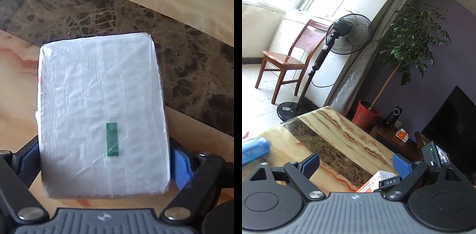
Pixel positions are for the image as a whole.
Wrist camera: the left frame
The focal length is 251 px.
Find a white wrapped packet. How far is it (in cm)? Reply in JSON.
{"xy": [103, 118], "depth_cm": 11.5}
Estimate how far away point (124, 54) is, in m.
0.122
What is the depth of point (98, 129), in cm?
11.4
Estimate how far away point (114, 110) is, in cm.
11.5
